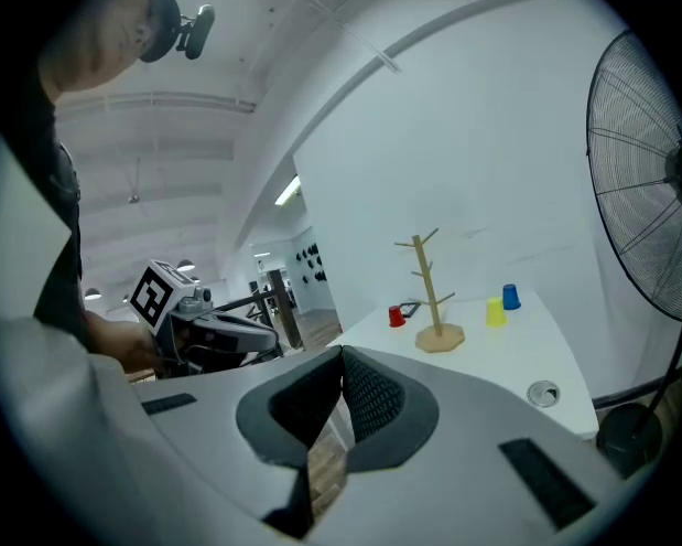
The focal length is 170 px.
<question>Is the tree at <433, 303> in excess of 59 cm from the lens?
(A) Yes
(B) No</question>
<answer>(B)</answer>
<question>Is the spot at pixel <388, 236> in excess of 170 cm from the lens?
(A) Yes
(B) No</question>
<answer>(B)</answer>
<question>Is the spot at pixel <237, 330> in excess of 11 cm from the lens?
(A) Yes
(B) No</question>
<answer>(A)</answer>
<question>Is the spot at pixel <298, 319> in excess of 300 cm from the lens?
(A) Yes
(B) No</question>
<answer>(A)</answer>
